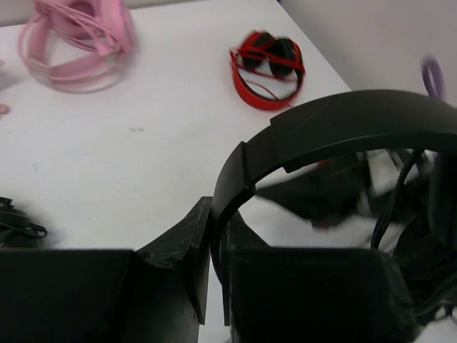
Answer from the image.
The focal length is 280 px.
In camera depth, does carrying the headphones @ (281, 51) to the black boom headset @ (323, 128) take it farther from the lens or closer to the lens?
Closer

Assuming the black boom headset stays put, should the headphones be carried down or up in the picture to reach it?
Down

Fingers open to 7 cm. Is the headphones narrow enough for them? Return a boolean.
False

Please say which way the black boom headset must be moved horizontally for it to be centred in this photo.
Left

